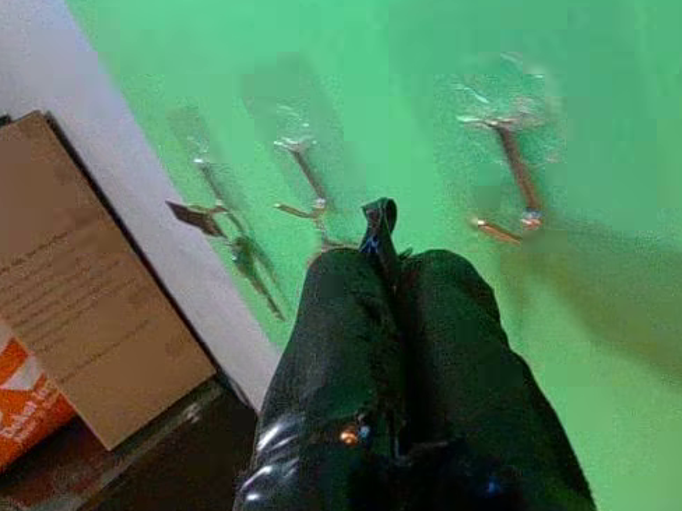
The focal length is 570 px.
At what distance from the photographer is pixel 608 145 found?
9.3 centimetres

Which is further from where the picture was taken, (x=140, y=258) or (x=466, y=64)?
(x=140, y=258)

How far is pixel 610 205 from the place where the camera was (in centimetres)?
10.0

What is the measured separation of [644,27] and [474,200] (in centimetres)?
5.7

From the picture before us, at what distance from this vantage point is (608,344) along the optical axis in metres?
0.12

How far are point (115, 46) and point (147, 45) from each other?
0.05m

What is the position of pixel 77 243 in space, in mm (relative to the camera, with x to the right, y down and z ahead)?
(-300, -14, 638)

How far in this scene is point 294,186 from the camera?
7.97 inches

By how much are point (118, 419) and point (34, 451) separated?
0.627 feet

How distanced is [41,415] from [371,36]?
0.82 m

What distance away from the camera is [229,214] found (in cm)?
28.2

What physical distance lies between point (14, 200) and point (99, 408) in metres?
0.26

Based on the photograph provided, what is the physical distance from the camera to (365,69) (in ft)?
0.43

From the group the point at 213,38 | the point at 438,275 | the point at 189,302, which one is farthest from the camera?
the point at 189,302

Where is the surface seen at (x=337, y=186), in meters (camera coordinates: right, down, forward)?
(-0.001, -0.022, 0.178)

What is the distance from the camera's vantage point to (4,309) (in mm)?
613

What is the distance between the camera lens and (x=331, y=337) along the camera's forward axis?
0.07 m

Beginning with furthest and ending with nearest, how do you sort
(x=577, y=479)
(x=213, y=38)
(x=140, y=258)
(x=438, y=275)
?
(x=140, y=258) > (x=213, y=38) > (x=438, y=275) > (x=577, y=479)

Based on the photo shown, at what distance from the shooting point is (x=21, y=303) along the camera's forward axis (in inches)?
24.41

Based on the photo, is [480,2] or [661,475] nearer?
[480,2]

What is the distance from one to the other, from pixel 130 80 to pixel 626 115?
10.29 inches

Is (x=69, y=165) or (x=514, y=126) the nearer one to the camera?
(x=514, y=126)

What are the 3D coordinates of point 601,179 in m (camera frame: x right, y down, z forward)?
(0.046, -0.014, 0.099)
